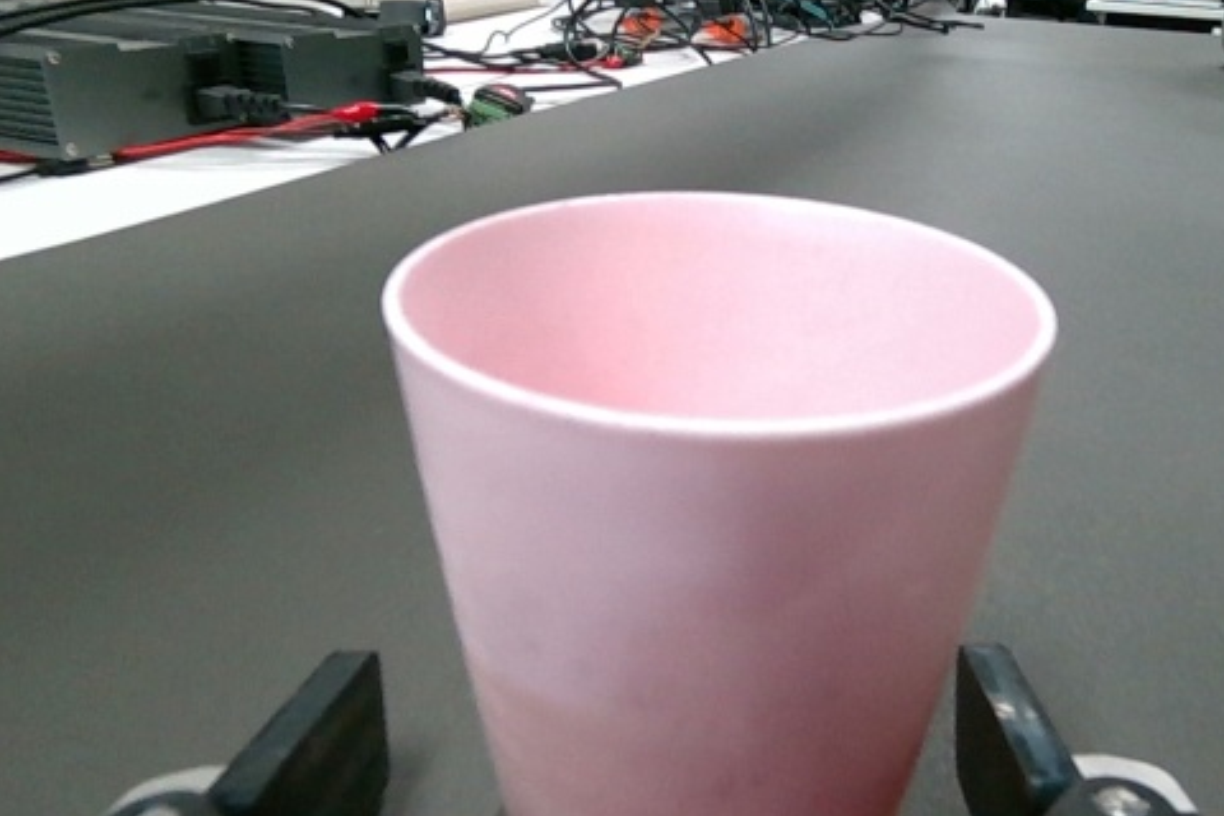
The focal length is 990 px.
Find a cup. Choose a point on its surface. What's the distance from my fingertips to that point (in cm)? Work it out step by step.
Where the fingertips would meet: at (675, 713), depth ≈ 16.4 cm
Cup: at (733, 628), depth ≈ 9.0 cm
Ahead = object depth - fingertip depth = 9.0 - 16.4 = -7.4 cm
Right of the fingertips ≈ 1.0 cm
Down from the fingertips ≈ -3.6 cm
Total distance = sqrt(ahead^2 + right^2 + down^2) = sqrt((-7.4)^2 + 1.0^2 + (-3.6)^2) = 8.3 cm
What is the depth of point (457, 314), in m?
0.12
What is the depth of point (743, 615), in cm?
8.9
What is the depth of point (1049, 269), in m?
0.39
